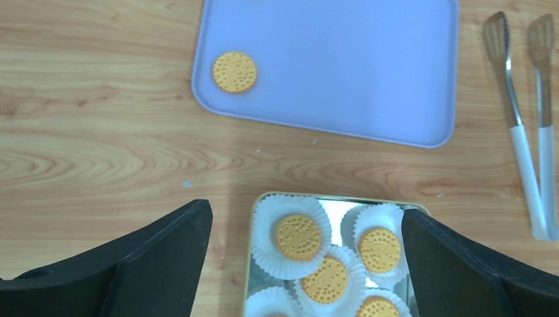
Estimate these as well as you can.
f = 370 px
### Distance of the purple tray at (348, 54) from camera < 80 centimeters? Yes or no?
yes

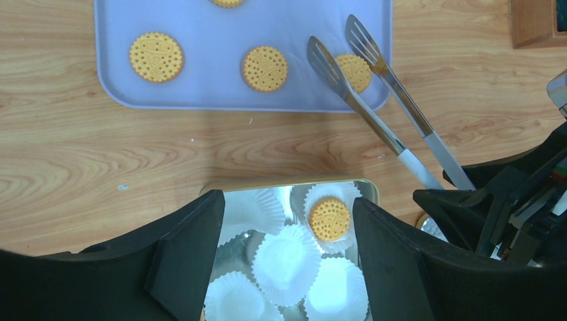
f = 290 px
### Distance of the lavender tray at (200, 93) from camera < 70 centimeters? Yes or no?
yes

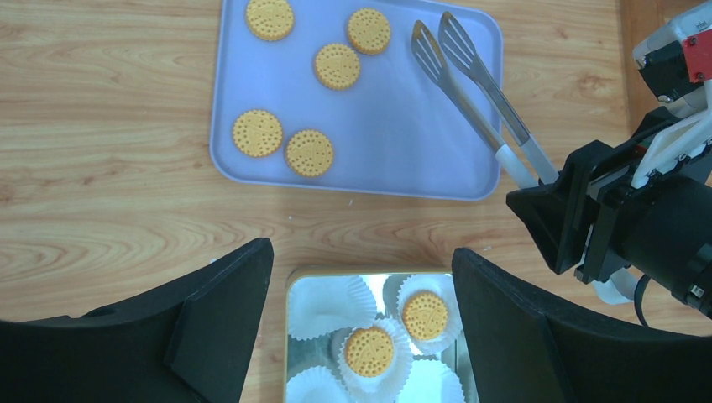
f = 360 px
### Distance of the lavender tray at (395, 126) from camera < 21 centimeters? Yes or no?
no

